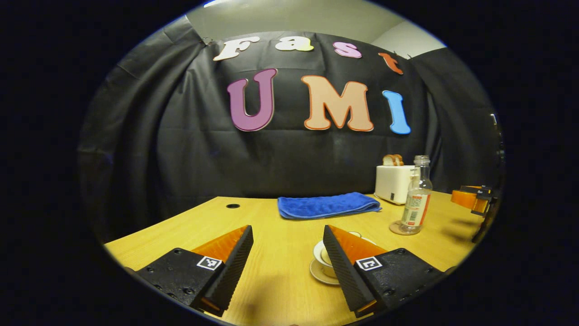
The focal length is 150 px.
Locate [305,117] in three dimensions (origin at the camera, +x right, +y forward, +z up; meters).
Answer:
(0.078, 0.614, 0.249)

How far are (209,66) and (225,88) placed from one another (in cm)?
25.3

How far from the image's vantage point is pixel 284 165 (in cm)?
64.0

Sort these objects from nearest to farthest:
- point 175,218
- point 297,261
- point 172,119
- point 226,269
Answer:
point 226,269 → point 297,261 → point 175,218 → point 172,119

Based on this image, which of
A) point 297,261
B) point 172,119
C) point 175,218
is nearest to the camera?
point 297,261

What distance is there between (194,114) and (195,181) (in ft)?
1.268

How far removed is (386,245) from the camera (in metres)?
0.201

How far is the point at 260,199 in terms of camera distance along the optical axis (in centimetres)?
64.3

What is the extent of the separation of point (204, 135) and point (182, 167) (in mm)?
210

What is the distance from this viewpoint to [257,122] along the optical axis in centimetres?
61.9

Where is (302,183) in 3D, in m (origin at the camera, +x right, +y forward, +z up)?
(0.066, 0.643, -0.088)

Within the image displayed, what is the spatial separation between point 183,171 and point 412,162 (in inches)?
47.59

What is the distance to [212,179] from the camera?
645 mm

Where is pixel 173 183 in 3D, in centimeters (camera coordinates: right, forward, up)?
(-56.7, 55.2, -9.5)

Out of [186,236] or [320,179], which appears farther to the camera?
[320,179]

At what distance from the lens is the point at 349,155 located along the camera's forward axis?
2.056 ft

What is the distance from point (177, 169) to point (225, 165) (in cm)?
25.5

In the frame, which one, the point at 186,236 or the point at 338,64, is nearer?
the point at 186,236

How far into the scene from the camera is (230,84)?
0.609 m

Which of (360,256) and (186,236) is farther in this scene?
(186,236)

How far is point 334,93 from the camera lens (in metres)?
0.592

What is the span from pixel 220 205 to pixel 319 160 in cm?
47.1

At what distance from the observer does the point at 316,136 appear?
0.623 metres
